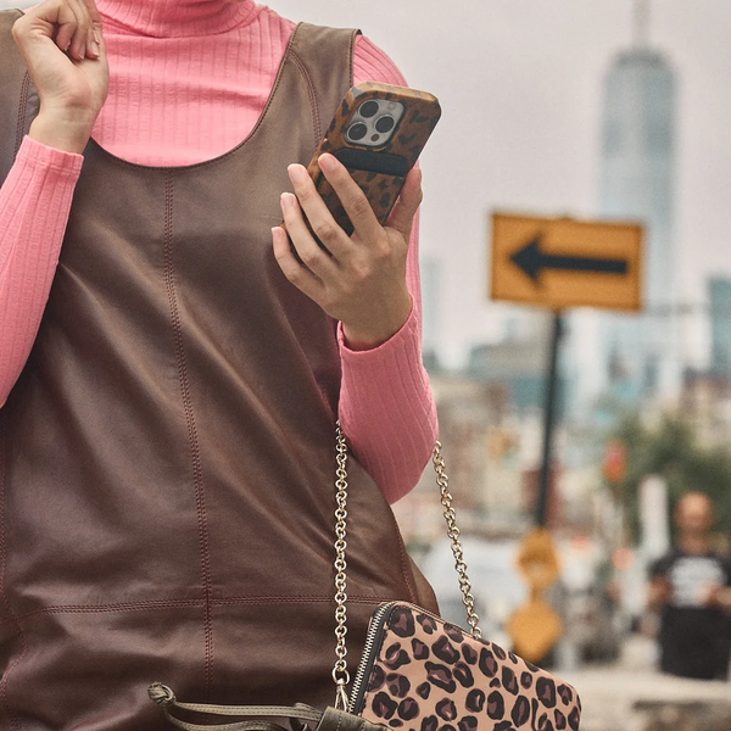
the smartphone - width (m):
0.08
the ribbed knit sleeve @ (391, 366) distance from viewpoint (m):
1.71
